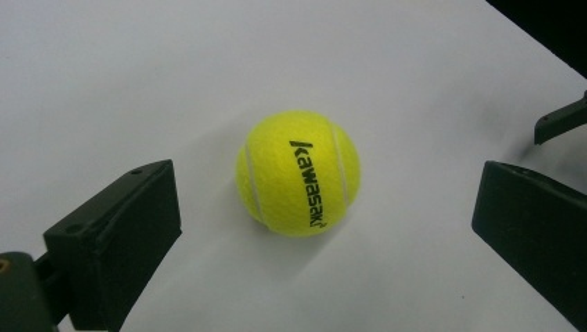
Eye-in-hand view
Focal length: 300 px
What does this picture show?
A yellow-green ball with black lettering rests on a plain pale surface, with dark gripper parts at the edges of the view.

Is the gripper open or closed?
It is open.

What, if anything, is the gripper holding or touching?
The gripper isn't holding or touching any object.

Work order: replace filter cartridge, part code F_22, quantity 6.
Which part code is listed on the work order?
The part code listed is F_22.

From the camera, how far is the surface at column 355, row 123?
235 millimeters

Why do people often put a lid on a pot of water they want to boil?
A lid keeps heat in, so the water boils sooner.

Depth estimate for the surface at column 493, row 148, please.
267 millimeters

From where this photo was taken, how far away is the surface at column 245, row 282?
164 millimeters

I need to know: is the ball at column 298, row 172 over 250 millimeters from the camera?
nope

